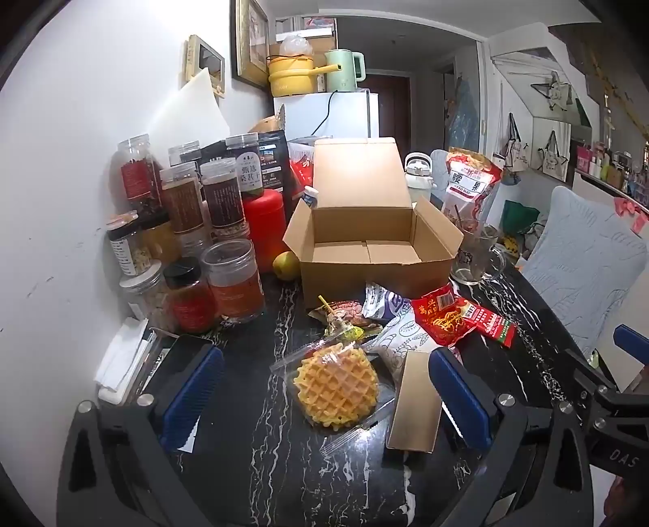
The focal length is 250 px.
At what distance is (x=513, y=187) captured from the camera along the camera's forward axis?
170.9cm

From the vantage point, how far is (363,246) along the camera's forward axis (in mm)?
559

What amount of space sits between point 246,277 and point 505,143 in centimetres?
233.3

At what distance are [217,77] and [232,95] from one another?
0.20m

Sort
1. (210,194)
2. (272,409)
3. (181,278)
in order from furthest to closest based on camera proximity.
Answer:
(210,194)
(181,278)
(272,409)

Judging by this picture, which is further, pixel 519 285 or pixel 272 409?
pixel 519 285

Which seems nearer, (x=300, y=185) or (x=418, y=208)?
(x=418, y=208)

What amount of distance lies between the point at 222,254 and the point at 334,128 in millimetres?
989

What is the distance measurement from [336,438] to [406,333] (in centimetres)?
14.4

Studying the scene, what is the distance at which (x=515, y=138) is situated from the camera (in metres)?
1.43

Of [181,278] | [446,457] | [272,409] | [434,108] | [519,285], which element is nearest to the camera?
[446,457]

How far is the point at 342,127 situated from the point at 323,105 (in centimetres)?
14.5

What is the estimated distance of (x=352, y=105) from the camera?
98.7cm

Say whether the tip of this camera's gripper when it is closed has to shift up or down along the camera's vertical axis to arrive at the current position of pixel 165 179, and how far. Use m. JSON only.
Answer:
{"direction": "up", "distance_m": 0.172}

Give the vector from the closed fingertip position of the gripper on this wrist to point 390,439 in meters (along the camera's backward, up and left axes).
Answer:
(-0.053, -0.114, -0.060)

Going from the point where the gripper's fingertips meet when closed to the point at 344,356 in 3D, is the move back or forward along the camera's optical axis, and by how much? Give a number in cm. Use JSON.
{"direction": "forward", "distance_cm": 12.4}

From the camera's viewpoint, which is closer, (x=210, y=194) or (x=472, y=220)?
(x=210, y=194)

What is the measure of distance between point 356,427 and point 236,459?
0.13 m

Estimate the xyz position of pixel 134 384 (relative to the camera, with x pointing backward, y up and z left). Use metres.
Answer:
(-0.240, -0.150, 0.256)

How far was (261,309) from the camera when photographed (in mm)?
390

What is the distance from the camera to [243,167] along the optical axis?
0.38 meters

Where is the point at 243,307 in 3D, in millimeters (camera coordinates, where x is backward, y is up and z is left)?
(-360, -50, 121)

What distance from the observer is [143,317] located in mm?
310

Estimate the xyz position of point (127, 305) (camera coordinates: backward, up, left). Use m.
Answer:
(-0.314, -0.051, 0.321)

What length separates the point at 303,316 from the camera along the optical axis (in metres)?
0.38

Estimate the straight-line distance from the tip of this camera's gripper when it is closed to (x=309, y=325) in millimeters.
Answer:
242

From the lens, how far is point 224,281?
1.084ft
